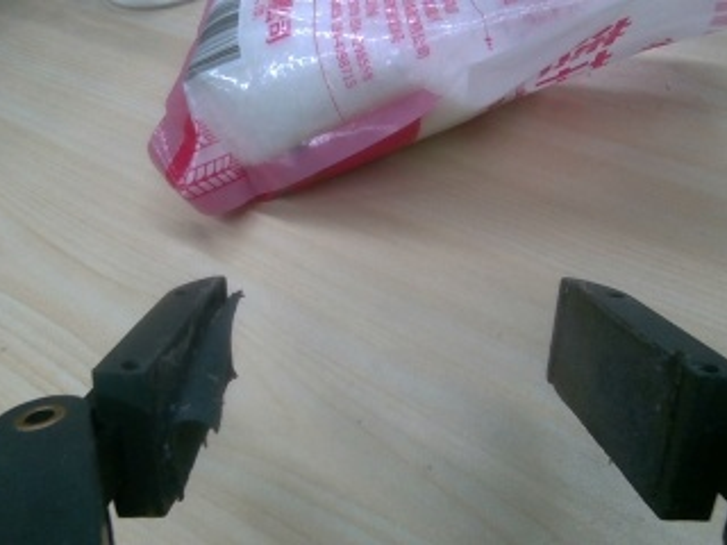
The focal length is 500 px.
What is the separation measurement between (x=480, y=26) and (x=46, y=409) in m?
0.13

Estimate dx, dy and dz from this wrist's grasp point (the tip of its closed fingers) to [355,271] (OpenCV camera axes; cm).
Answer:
(-0.7, -0.7, 3.8)

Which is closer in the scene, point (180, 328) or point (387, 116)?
point (180, 328)

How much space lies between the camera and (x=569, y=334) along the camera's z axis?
91 mm

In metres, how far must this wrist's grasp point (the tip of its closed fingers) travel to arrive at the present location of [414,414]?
0.03

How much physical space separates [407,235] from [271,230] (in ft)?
0.15

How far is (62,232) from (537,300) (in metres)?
0.16

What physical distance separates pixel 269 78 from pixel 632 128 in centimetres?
12.8

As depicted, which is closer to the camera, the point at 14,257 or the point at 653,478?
the point at 653,478

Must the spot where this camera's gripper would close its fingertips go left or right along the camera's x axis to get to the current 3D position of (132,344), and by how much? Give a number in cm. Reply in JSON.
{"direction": "left", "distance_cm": 3.7}

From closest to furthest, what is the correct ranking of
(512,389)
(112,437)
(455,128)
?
(112,437) → (512,389) → (455,128)

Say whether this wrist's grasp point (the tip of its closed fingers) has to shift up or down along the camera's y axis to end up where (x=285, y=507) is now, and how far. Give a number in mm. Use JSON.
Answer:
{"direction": "down", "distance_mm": 48}

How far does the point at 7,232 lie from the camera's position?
0.17 m

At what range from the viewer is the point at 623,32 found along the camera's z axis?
5.20 inches

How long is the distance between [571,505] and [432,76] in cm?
11.0

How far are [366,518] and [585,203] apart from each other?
11.6 centimetres

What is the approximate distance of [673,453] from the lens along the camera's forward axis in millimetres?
67

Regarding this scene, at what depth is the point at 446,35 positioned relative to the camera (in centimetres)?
12.7

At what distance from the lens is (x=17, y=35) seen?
249mm

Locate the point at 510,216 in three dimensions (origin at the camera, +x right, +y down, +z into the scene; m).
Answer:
(0.046, -0.018, 0.159)

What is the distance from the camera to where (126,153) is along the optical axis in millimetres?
190

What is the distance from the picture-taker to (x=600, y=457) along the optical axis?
0.12 m

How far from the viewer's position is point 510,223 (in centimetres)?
15.7

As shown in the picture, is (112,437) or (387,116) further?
(387,116)

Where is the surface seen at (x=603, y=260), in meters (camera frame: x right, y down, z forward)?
(0.070, -0.004, 0.148)

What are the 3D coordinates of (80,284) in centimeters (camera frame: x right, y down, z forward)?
(-9.1, 0.4, 15.5)

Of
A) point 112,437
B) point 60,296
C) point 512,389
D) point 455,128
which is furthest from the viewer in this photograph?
point 455,128
